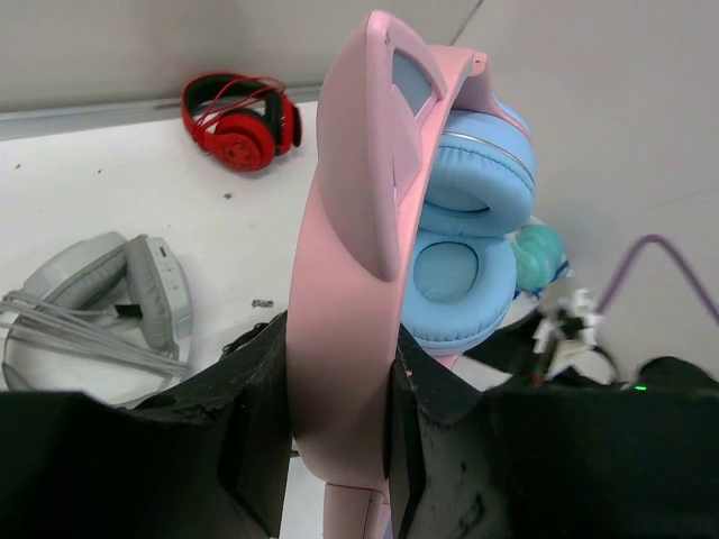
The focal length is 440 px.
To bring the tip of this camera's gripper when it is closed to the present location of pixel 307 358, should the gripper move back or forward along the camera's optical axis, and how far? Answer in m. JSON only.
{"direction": "back", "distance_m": 0.037}

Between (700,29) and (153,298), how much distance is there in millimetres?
755

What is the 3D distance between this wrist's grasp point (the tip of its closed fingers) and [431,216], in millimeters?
105

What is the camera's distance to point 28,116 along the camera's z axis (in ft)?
1.828

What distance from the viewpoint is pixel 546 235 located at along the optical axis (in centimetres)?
77.5

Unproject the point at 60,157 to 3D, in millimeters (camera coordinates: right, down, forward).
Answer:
(-376, -145, 548)

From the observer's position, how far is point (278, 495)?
0.106 meters

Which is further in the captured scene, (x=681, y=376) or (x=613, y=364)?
(x=613, y=364)

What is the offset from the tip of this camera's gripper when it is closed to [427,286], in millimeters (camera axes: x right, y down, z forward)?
(44, -9, 96)

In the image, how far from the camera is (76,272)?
1.365 feet

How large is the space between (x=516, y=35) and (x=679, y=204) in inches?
15.69

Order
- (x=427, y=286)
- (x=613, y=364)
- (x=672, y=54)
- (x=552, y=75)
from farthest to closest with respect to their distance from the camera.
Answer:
(x=613, y=364) → (x=552, y=75) → (x=672, y=54) → (x=427, y=286)

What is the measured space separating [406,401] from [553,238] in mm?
778

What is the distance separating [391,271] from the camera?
0.108 metres

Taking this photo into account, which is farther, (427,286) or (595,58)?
(595,58)

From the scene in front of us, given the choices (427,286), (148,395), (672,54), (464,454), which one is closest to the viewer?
(464,454)

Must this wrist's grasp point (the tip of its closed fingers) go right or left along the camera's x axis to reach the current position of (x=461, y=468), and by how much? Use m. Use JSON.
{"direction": "right", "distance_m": 0.016}

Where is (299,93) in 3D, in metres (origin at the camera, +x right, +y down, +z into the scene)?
(-0.107, -0.320, 0.783)

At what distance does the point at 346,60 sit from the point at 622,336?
86.1 centimetres

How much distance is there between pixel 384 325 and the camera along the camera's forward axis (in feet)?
0.356

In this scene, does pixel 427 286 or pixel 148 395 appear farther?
pixel 148 395

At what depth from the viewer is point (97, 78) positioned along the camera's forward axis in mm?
581

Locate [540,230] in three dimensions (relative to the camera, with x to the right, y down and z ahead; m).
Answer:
(0.324, -0.076, 0.786)

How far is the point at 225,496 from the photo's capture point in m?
0.067

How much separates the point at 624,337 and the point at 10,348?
35.56 inches

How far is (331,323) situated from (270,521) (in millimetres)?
46

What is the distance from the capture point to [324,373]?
4.43 inches
